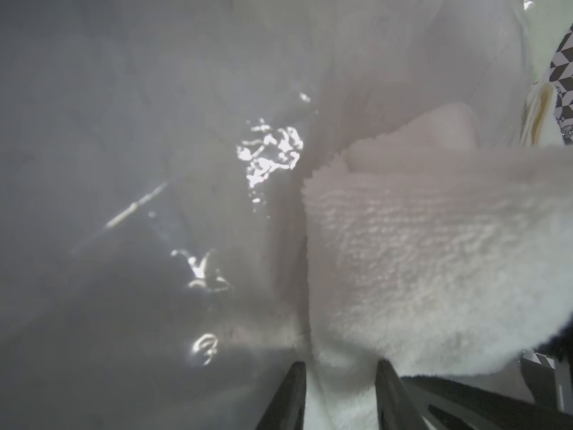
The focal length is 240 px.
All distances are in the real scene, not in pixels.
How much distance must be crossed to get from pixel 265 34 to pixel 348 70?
34mm

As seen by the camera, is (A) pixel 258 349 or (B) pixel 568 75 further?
(B) pixel 568 75

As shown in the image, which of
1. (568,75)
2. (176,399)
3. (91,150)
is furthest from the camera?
(568,75)

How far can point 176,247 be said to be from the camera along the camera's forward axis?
2.60 inches

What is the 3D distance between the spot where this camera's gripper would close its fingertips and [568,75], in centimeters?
73.0

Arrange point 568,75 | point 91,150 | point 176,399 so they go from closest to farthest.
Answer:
point 91,150
point 176,399
point 568,75

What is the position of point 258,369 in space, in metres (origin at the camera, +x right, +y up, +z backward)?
(-0.010, -0.055, -0.092)

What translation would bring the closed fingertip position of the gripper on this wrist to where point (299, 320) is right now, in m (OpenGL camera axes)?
(-0.008, 0.011, -0.009)

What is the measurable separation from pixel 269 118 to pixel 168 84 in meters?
0.026

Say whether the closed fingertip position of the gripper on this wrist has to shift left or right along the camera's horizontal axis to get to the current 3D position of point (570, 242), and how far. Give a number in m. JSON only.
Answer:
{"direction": "right", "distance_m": 0.054}

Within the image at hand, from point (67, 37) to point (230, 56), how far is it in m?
0.031

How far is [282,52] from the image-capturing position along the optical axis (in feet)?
0.241

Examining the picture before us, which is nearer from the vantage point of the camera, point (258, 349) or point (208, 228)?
point (208, 228)

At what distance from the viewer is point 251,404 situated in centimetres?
9.1

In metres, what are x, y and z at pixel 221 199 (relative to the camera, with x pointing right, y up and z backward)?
(-0.017, 0.004, -0.070)

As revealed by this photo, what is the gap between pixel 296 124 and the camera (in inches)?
3.10

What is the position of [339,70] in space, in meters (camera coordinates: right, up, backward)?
(0.020, 0.049, -0.086)

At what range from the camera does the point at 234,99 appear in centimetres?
6.8

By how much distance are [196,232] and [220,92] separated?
0.035 metres

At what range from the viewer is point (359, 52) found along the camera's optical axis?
9.1cm

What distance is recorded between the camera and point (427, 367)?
0.287 ft

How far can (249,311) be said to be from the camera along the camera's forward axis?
86 millimetres

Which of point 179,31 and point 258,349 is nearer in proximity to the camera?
point 179,31

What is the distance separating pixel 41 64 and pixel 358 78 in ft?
0.281

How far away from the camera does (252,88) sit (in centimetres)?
7.0

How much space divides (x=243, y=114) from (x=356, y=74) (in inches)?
1.98

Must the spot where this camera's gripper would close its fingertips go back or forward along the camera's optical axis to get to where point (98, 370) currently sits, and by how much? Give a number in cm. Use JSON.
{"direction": "back", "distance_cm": 2.8}
